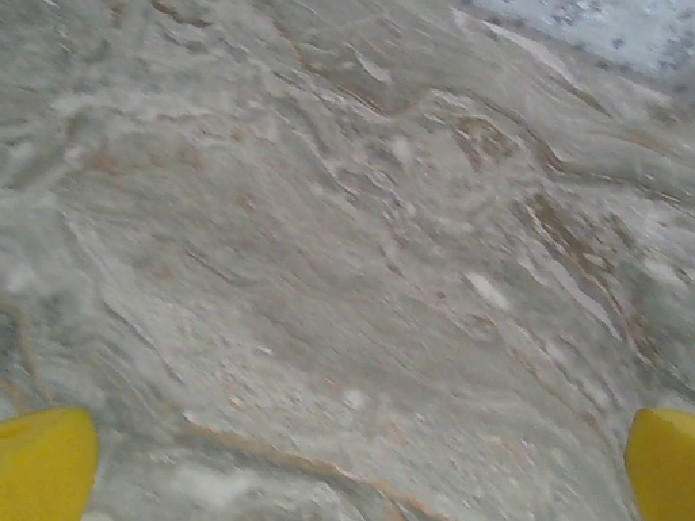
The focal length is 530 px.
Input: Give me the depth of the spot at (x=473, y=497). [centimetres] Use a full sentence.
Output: The range from the camera to the spot at (x=473, y=497) is 28.5 centimeters.
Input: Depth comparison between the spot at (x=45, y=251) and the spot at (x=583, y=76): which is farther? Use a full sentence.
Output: Between the spot at (x=45, y=251) and the spot at (x=583, y=76), the object deeper in the scene is the spot at (x=583, y=76).
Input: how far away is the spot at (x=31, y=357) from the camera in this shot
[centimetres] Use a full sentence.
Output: In camera coordinates, the spot at (x=31, y=357) has a depth of 24.8 centimeters.
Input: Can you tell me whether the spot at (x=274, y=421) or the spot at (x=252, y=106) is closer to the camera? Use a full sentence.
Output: Looking at the spot at (x=274, y=421) and the spot at (x=252, y=106), what sits nearer the lens is the spot at (x=274, y=421).
